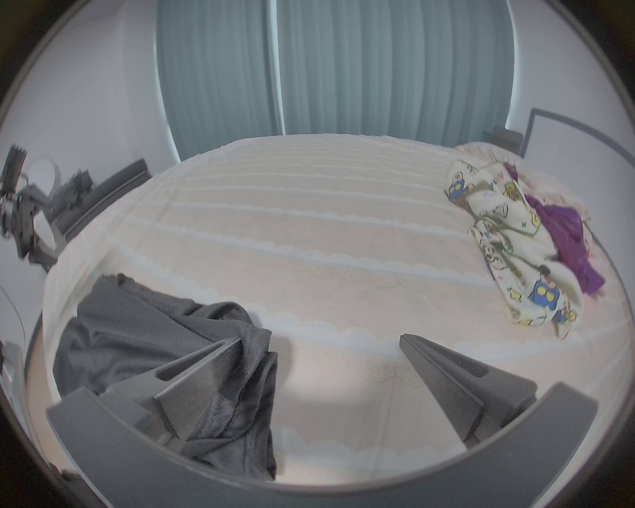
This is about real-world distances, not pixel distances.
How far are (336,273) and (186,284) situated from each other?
162mm

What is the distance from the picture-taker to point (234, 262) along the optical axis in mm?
178

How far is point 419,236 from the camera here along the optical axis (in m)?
0.19

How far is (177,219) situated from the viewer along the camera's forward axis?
0.26 metres

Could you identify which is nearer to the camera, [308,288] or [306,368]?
[306,368]

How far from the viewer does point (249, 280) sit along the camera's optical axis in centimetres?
15.9

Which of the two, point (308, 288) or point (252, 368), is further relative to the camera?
point (308, 288)

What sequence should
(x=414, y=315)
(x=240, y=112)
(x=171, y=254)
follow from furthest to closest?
(x=240, y=112) > (x=171, y=254) > (x=414, y=315)

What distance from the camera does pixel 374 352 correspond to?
0.353 ft

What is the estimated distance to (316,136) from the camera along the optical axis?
0.85m

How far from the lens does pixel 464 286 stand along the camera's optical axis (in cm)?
13.6

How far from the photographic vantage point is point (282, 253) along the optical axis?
184mm

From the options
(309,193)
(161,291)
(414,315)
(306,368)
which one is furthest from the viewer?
(309,193)

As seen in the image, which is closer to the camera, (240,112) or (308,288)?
(308,288)

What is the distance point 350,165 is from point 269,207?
0.853 ft

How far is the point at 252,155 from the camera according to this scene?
575 mm

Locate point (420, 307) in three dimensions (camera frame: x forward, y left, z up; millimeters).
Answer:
(128, -88, -45)

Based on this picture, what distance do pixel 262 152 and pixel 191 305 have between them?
0.65 meters

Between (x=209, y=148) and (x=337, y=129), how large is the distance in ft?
4.55

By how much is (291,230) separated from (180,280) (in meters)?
0.15

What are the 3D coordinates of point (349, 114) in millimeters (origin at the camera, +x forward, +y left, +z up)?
(1049, -241, 1039)

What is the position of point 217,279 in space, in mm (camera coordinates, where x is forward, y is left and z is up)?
(162, 103, -27)

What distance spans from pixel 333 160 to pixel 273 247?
361 mm
